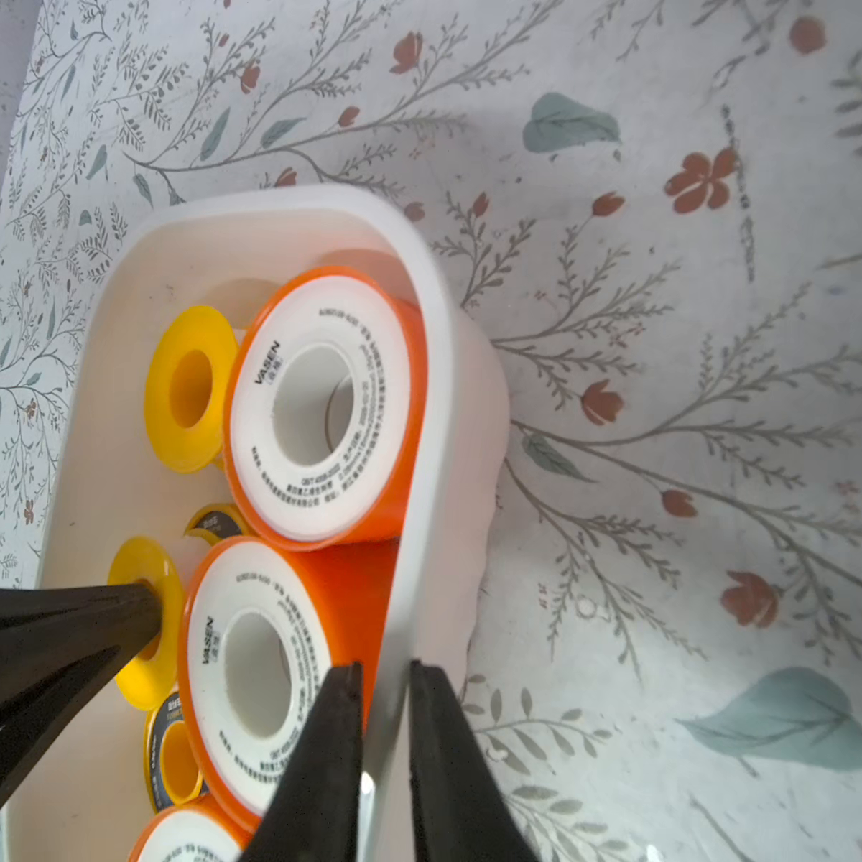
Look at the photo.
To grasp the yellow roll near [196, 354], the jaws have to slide left.
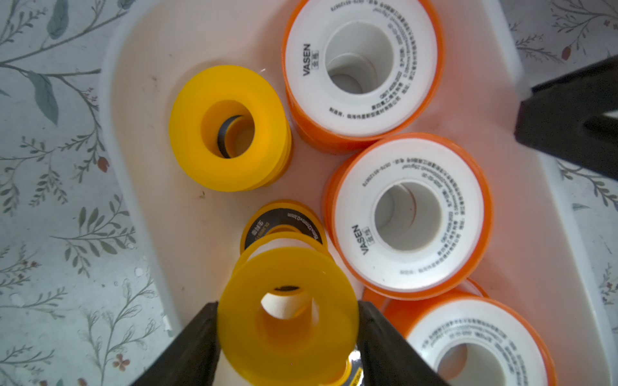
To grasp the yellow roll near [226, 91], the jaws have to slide left.
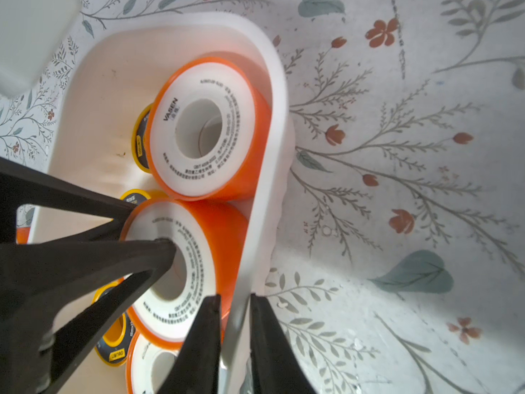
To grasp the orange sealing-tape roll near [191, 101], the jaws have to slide left.
